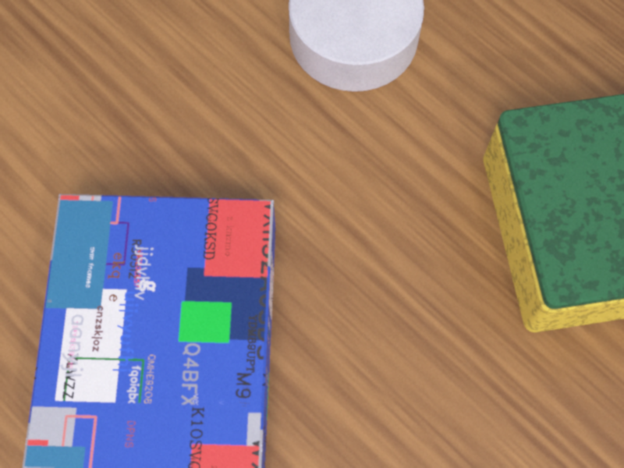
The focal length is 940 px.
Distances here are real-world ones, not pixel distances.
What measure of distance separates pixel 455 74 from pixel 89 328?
17.0cm

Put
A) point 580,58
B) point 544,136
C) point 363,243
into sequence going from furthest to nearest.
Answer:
1. point 580,58
2. point 363,243
3. point 544,136

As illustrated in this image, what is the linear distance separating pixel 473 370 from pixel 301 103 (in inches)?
4.72

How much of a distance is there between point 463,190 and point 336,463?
110 millimetres

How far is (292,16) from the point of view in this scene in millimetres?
351

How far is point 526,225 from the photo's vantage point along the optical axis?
1.011ft

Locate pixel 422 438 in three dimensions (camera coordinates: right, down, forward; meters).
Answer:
(0.037, 0.069, 0.316)

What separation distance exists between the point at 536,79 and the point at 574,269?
0.097 meters

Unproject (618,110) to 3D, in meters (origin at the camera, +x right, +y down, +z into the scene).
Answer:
(0.105, -0.042, 0.321)

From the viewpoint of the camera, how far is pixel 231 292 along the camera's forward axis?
30.4 cm

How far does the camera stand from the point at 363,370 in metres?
0.324

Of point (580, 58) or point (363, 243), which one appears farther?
point (580, 58)

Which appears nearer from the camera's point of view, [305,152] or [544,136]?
[544,136]

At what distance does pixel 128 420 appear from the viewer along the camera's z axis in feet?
0.948

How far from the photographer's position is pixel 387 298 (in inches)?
13.12

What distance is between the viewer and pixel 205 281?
30.5cm

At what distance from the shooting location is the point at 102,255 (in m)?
0.308

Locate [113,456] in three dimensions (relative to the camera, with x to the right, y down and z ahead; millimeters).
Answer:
(-60, 67, 285)

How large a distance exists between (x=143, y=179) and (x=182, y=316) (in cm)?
7.0

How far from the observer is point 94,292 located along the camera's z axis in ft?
0.996

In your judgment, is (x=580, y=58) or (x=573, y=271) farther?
(x=580, y=58)

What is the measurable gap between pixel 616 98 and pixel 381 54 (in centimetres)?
8.4

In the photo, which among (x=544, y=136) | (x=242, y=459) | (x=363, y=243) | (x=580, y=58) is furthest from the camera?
(x=580, y=58)
